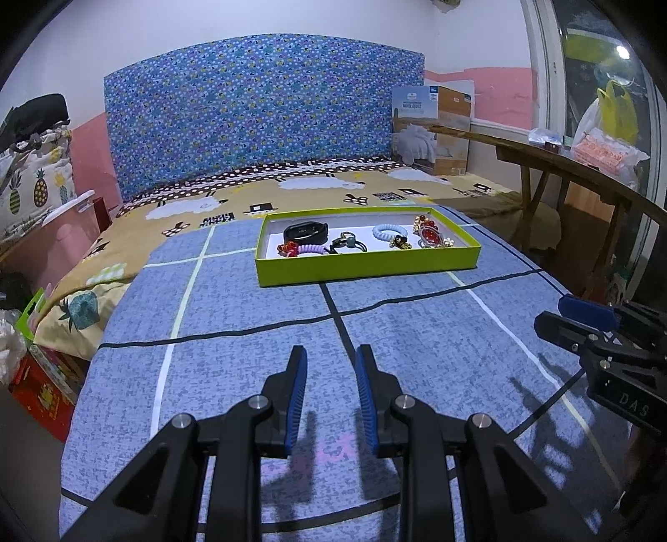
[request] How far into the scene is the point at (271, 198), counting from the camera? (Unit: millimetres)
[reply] 813 mm
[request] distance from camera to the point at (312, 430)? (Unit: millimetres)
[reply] 141 mm
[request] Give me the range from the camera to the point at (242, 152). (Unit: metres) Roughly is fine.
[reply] 1.19 m
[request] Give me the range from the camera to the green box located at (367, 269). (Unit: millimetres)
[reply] 276 mm
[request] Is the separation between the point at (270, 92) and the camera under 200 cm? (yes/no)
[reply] yes
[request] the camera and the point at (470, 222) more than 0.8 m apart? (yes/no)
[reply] no
